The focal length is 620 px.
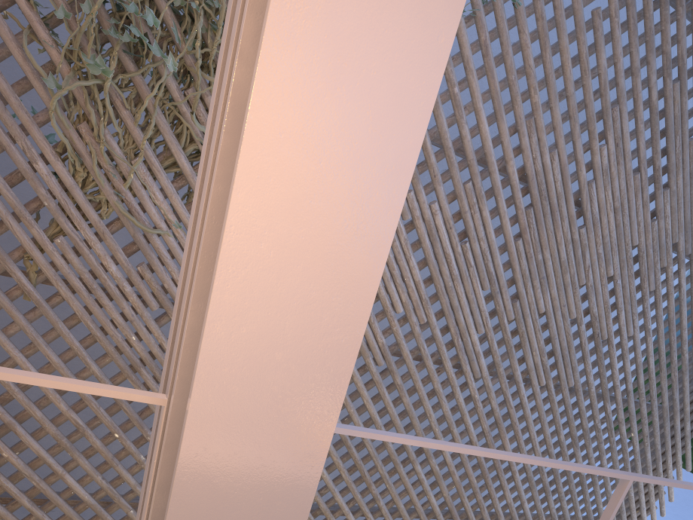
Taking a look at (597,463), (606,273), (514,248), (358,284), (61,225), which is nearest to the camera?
(358,284)

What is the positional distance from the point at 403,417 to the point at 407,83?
2297 millimetres

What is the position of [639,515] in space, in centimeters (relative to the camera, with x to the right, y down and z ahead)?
(197, 160, 387)

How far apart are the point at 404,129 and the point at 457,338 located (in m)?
2.20

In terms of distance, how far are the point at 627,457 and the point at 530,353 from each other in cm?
117

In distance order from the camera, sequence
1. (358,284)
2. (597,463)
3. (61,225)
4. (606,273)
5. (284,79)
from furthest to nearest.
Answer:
1. (597,463)
2. (606,273)
3. (61,225)
4. (358,284)
5. (284,79)

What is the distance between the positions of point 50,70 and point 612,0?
194 centimetres

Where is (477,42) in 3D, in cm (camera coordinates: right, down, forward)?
(45, -68, 258)

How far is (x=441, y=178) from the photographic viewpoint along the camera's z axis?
2.61 metres

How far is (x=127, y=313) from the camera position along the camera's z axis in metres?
2.07

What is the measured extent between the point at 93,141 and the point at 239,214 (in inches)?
61.8

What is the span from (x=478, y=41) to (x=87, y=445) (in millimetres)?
2698

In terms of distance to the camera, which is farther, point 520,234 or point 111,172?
point 520,234

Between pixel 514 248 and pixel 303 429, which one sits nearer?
pixel 303 429

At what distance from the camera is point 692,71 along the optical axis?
10.1ft

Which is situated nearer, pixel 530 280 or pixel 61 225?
pixel 61 225

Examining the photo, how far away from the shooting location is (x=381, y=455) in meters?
4.15

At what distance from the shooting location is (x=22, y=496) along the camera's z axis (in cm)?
197

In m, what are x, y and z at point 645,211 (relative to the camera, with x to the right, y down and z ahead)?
(1.33, -0.19, 3.08)

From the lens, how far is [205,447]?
0.57 m

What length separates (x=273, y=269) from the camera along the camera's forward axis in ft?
1.86

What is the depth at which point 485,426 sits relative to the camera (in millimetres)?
2904

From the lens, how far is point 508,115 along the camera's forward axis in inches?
161
